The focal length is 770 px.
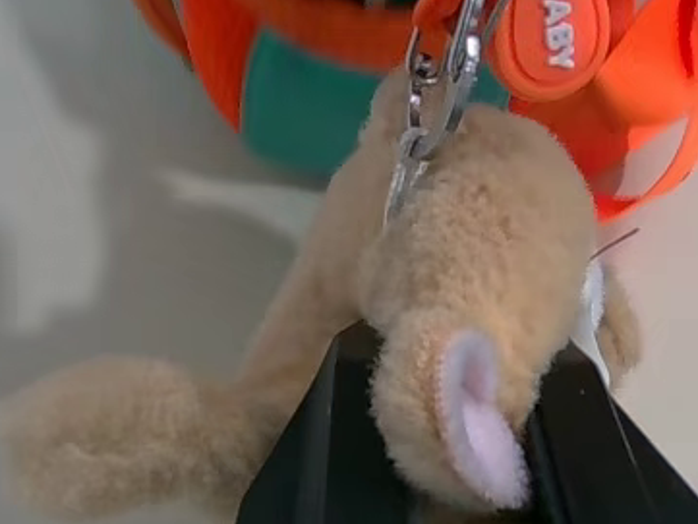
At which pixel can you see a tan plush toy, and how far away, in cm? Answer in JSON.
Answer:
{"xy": [486, 248], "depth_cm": 7.3}

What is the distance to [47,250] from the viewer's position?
0.208 meters

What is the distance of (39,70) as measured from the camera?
0.228 meters

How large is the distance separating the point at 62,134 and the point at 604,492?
0.196 metres

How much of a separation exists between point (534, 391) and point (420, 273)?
1.5cm

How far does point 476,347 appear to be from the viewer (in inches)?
2.64

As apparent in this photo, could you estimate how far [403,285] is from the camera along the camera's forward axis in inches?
2.89

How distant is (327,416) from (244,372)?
3.3cm

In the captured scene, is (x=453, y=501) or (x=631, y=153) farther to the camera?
(x=631, y=153)

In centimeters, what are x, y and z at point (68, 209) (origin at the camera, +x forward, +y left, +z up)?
(21.2, 7.6, 1.4)

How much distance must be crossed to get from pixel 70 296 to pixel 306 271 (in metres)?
0.119

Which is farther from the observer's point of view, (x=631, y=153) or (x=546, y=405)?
(x=631, y=153)

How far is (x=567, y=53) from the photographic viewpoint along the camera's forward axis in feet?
0.279

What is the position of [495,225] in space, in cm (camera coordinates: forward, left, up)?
(7.4, -1.4, 0.4)

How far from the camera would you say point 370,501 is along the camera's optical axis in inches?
2.34

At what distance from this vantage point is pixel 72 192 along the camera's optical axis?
21.4 cm

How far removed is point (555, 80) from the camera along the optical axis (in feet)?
0.281
